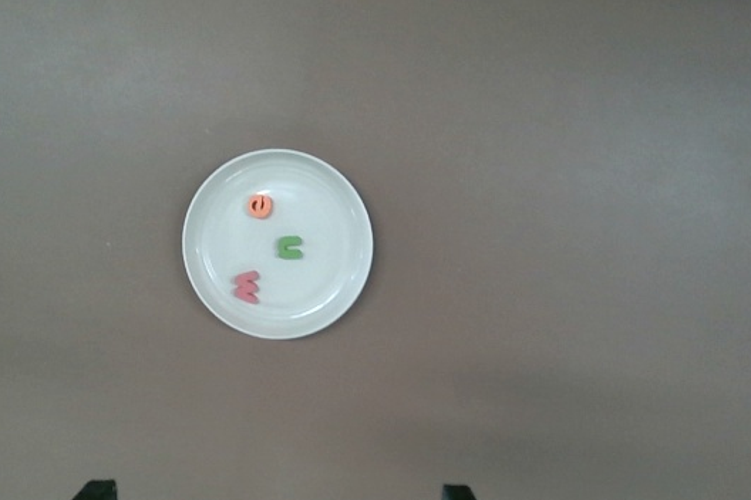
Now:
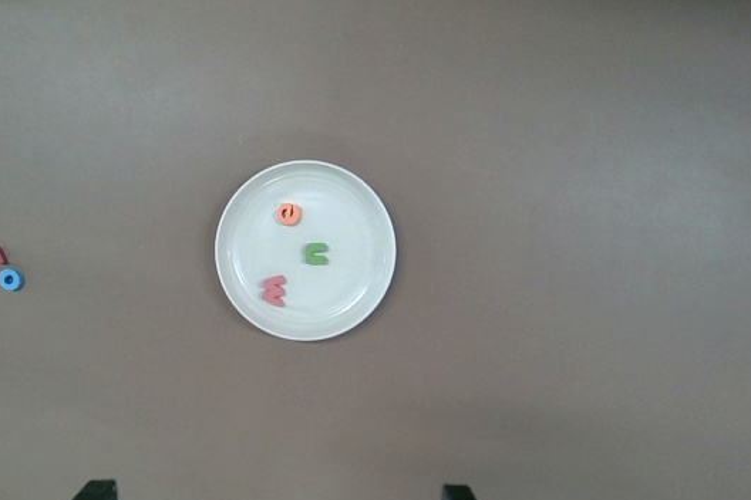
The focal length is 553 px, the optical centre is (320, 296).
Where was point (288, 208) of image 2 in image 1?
[258, 199]
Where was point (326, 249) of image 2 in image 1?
[300, 242]
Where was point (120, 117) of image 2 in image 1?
[79, 107]
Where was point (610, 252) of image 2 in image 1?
[603, 239]
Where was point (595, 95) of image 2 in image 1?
[585, 71]
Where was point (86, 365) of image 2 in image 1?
[56, 367]
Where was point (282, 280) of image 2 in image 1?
[255, 276]
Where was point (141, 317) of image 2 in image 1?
[111, 317]
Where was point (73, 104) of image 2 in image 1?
[29, 95]
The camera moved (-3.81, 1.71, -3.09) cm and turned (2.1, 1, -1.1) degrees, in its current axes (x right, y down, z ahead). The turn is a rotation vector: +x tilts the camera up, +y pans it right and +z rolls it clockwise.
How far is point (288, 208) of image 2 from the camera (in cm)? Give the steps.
In image 1: (258, 199)
Lens distortion: small
Corrected for the turn = (258, 199) rotated by (-2.1, -1, 1.1) degrees = (250, 218)
Disparity in x = 250 − 288 = -38 px
Pixels from centre = 250 − 320 = -70 px
Depth = (focal length × move right − pixels from centre × move ahead) / disparity = (553 × (-3.81) − (-70) × (-3.09)) / (-38) = (-2106.93 − 216.3) / (-38) = -2323.23 / (-38) = 61.1 cm
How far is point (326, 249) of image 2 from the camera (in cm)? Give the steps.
In image 1: (300, 242)
Lens distortion: small
Corrected for the turn = (300, 242) rotated by (-2.1, -1, 1.1) degrees = (291, 262)
Disparity in x = 291 − 326 = -35 px
Pixels from centre = 291 − 320 = -29 px
Depth = (focal length × move right − pixels from centre × move ahead) / disparity = (553 × (-3.81) − (-29) × (-3.09)) / (-35) = (-2106.93 − 89.61) / (-35) = -2196.54 / (-35) = 62.8 cm
